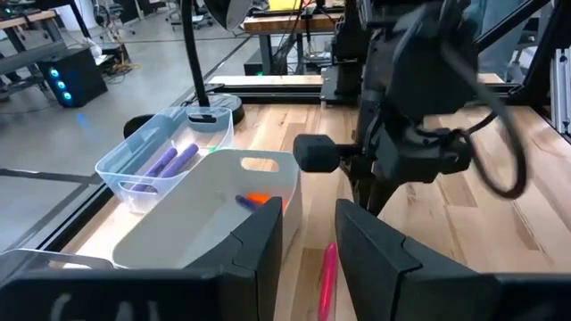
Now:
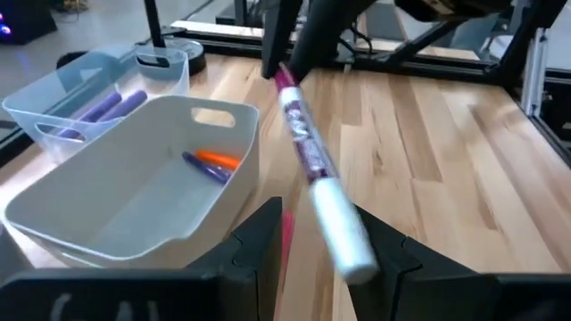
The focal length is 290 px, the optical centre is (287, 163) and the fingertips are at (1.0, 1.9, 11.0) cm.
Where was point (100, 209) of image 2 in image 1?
[174, 249]
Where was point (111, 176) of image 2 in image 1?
[180, 221]
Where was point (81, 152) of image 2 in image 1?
[160, 203]
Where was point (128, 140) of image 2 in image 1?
[192, 190]
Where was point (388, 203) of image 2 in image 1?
[424, 230]
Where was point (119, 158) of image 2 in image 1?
[185, 205]
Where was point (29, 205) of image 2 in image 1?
[128, 249]
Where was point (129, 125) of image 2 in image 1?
[192, 178]
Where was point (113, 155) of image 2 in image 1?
[181, 204]
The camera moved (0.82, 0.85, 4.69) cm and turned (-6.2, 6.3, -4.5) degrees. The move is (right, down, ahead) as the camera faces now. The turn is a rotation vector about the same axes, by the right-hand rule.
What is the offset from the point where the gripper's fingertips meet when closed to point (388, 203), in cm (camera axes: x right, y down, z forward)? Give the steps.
Same point in image 1: (424, 230)
Lens distortion: small
With the camera's turn undone = (424, 230) rotated by (6.2, -6.3, 4.5) degrees = (380, 204)
Disparity in x = 380 - 388 = -8 px, too small to triangulate
Estimated depth ≈ 33.5 cm
Right of the camera = (x - centre x) × depth / focal length = (388 - 287) × 33.5 / 290 = 11.7 cm
Down from the camera = (y - centre y) × depth / focal length = (203 - 163) × 33.5 / 290 = 4.6 cm
Offset = (right, down, depth) - fingertips = (11.7, 4.6, 33.5) - (1.0, 1.9, 11.0) = (10.7, 2.7, 22.5) cm
Between the fingers? no
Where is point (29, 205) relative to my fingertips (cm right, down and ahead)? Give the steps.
Same point in image 1: (128, 249)
Lens distortion: small
With the camera's turn undone = (128, 249) rotated by (6.2, -6.3, 4.5) degrees = (83, 206)
Disparity in x = 83 - 29 = 54 px
Pixels from centre = 83 - 287 = -204 px
Depth = (focal length × move right - pixels from centre × move ahead) / disparity = (290 × 0.82 - (-204) × 4.69) / 54 = (237.8 - (-956.76)) / 54 = 1194.56 / 54 = 22.1 cm
Right of the camera ≈ -19.9 cm
Down from the camera ≈ 3.3 cm
Offset = (right, down, depth) - fingertips = (-19.9, 3.3, 22.1) - (1.0, 1.9, 11.0) = (-20.9, 1.4, 11.1) cm
Between the fingers? no
